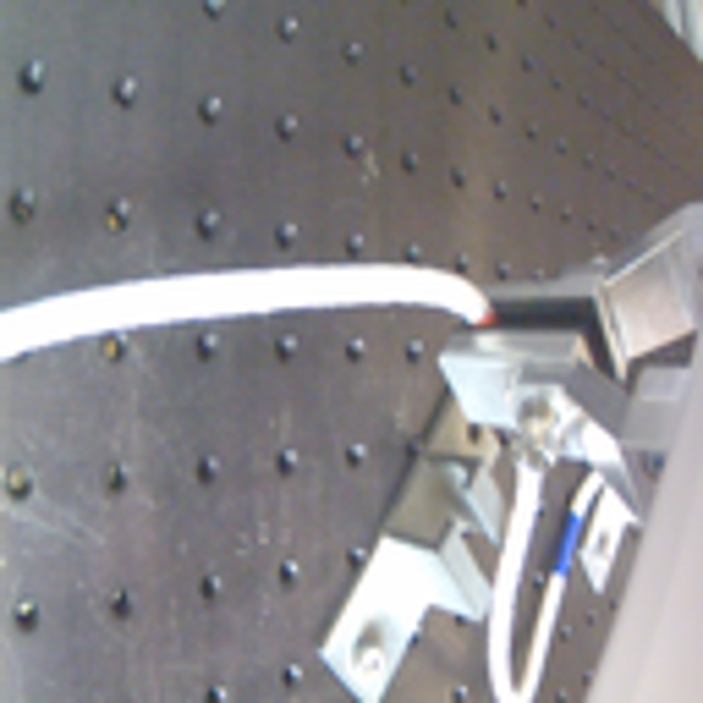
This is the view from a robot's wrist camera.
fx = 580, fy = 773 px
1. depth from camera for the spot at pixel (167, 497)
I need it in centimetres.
14.2 cm
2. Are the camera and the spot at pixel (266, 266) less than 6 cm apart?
no
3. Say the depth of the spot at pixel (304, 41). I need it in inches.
6.7 in
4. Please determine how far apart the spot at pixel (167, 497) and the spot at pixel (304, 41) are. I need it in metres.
0.108 m
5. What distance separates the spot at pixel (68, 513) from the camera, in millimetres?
126 mm
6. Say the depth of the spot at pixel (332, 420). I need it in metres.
0.172 m
